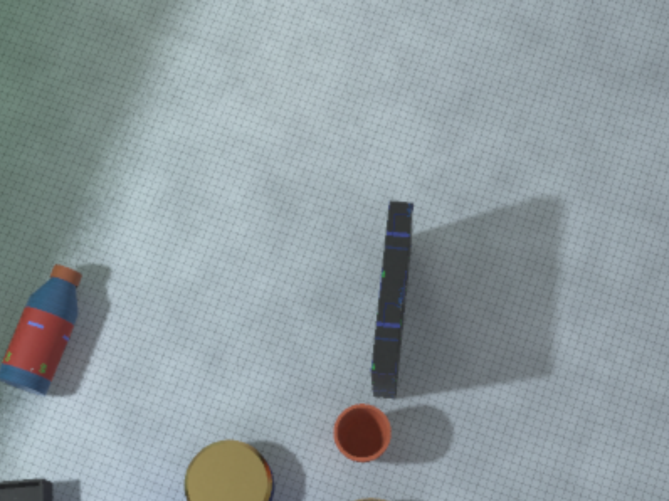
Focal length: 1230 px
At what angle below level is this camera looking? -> approx. 73 deg
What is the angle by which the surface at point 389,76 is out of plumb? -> approx. 90 deg
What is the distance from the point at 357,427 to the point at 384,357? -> approx. 131 mm
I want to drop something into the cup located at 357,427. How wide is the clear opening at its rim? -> approx. 48 mm
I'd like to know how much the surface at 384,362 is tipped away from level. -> approx. 0 deg
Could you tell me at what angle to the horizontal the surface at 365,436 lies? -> approx. 1 deg
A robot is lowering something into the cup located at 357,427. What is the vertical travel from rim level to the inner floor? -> approx. 48 mm
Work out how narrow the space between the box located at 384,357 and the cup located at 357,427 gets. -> approx. 17 mm
